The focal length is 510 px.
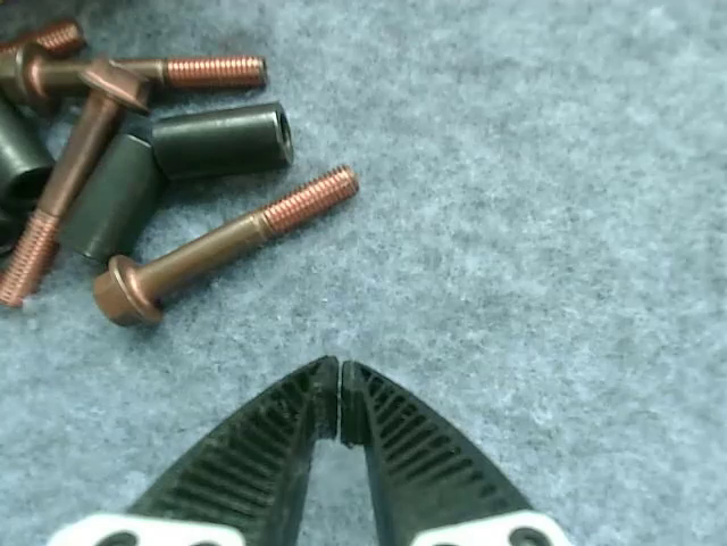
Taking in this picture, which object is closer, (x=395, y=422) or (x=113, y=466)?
(x=395, y=422)

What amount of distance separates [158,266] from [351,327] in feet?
0.176

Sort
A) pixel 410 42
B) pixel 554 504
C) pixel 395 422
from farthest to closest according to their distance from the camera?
pixel 410 42
pixel 554 504
pixel 395 422

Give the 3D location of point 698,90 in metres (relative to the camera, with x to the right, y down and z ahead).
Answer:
(0.087, -0.050, 0.139)

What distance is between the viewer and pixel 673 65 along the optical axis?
0.141 meters

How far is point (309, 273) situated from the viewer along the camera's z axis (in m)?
0.142

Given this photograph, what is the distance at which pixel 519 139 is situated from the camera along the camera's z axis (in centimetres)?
14.2

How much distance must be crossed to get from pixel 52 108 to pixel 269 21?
0.071 meters

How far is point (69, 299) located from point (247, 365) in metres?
0.055

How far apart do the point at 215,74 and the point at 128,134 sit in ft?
0.098

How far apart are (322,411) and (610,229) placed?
88 millimetres

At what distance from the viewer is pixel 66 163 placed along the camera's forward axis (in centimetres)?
14.5

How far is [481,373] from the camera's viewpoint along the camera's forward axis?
13.4cm

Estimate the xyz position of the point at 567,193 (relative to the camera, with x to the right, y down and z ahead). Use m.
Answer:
(0.051, -0.021, 0.139)

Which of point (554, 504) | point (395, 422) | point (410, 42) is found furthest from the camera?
point (410, 42)

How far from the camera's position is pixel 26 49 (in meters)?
0.150

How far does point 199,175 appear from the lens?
144 millimetres

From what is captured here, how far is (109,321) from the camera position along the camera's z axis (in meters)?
0.145

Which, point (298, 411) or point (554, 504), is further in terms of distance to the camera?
point (554, 504)

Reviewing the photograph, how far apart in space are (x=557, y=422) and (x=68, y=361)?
0.133m

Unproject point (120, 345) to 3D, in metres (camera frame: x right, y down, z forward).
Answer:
(-0.071, 0.020, 0.143)

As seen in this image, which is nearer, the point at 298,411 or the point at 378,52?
the point at 298,411

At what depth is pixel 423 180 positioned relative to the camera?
0.143 m
